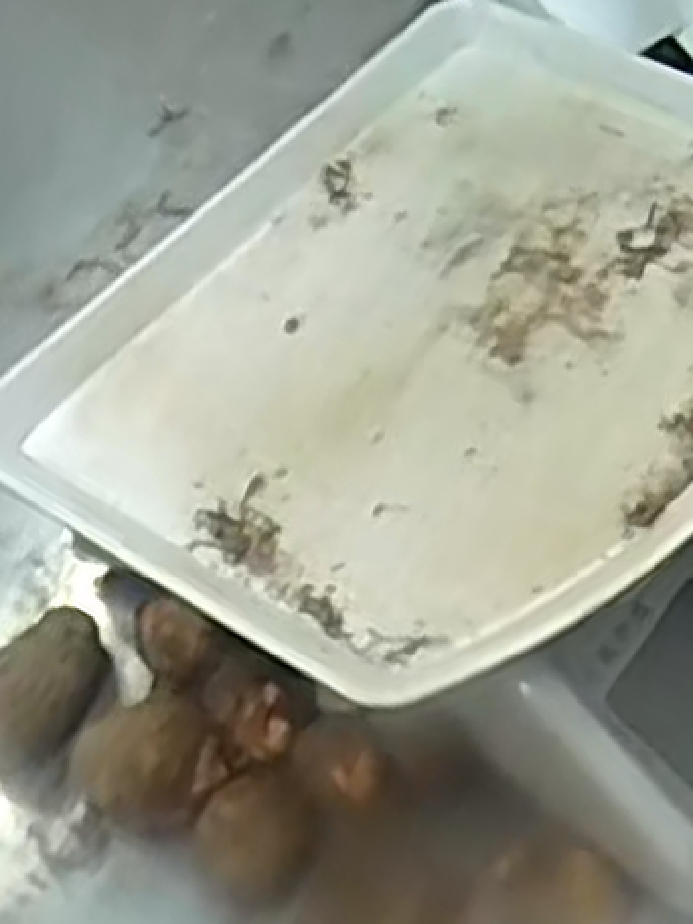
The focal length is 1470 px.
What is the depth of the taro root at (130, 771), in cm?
51.9
